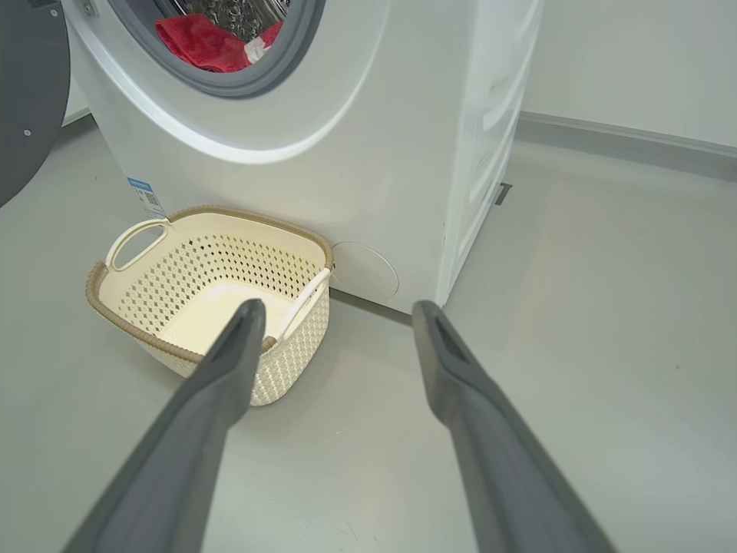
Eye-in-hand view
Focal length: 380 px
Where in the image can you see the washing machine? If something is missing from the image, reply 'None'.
[371, 154]

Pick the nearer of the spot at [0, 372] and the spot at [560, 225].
spot at [0, 372]

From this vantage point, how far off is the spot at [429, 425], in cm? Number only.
45.9

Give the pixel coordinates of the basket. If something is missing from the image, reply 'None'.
[98, 296]

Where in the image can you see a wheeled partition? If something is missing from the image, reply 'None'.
None

